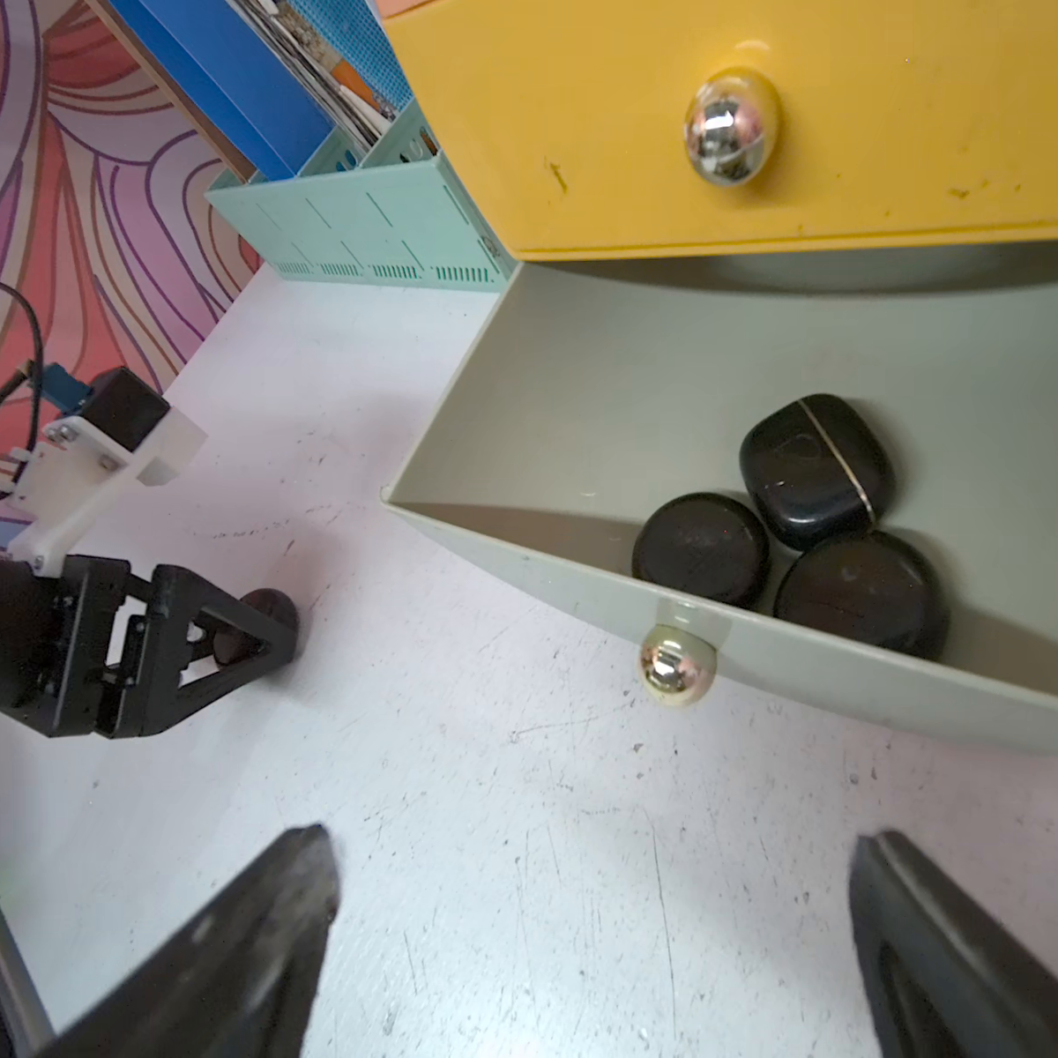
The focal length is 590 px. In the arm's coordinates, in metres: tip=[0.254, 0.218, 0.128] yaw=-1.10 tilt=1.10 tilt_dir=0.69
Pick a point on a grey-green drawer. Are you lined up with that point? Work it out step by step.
Grey-green drawer: at (576, 443)
Where the gripper would land if it went straight down: (753, 913)
Gap right in the image ≈ -0.044 m
Gap up in the image ≈ 0.156 m
Image right, in the arm's axes = (cos(yaw), sin(yaw)) = (cos(-1.10), sin(-1.10)) = (0.454, -0.891)
Image up, in the arm's axes = (-sin(yaw), cos(yaw)) = (0.891, 0.454)
Move = gap right × image right + gap up × image up = -0.044 × (0.454, -0.891) + 0.156 × (0.891, 0.454) = (0.119, 0.110) m
New position = tip + move = (0.254, 0.218) + (0.119, 0.110) = (0.373, 0.328) m
Distance to move = √(0.119² + 0.110²) = 0.162 m
Lined up (within 0.02 m)? 0.162 ≥ 0.02, so no
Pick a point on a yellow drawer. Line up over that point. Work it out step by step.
Yellow drawer: at (1011, 119)
Where the gripper would land if it went straight down: (753, 913)
Gap right in the image ≈ 0.097 m
Gap up in the image ≈ 0.127 m
Image right, in the arm's axes = (cos(yaw), sin(yaw)) = (cos(-1.10), sin(-1.10)) = (0.454, -0.891)
Image up, in the arm's axes = (-sin(yaw), cos(yaw)) = (0.891, 0.454)
Move = gap right × image right + gap up × image up = 0.097 × (0.454, -0.891) + 0.127 × (0.891, 0.454) = (0.157, -0.029) m
New position = tip + move = (0.254, 0.218) + (0.157, -0.029) = (0.411, 0.189) m
Distance to move = √(0.157² + (-0.029)²) = 0.160 m
Lined up before moving (within 0.02 m)? 0.160 ≥ 0.02, so no
